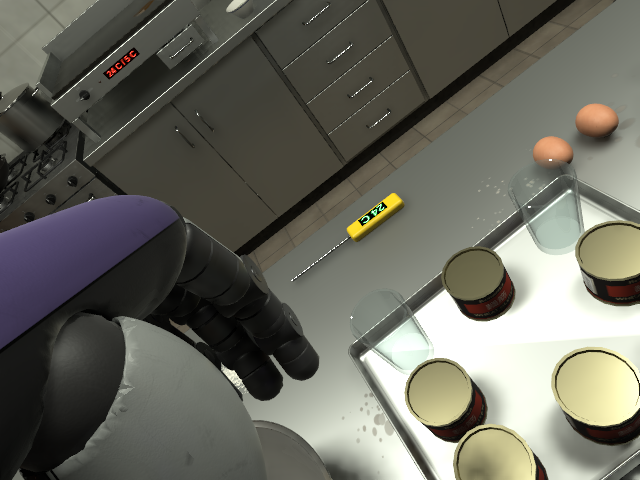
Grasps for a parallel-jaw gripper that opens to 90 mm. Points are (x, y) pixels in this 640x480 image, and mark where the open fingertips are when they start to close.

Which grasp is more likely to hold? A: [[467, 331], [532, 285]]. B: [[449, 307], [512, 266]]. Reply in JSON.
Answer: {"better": "B", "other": "slips"}

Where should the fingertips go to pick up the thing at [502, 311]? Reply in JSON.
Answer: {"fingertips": [[446, 304], [515, 269]]}

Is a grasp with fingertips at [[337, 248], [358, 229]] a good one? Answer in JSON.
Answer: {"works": false, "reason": "too_narrow"}

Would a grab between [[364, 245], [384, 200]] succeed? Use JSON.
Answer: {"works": true}

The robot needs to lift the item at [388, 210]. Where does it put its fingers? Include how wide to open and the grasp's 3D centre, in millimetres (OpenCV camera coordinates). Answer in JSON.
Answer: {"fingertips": [[343, 234], [379, 235]], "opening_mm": 72, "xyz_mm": [66, -8, 774]}

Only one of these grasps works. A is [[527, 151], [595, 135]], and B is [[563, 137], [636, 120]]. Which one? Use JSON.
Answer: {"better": "B", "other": "finger_hits_object"}

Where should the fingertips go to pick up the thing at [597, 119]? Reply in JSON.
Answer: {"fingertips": [[566, 134], [632, 121]]}

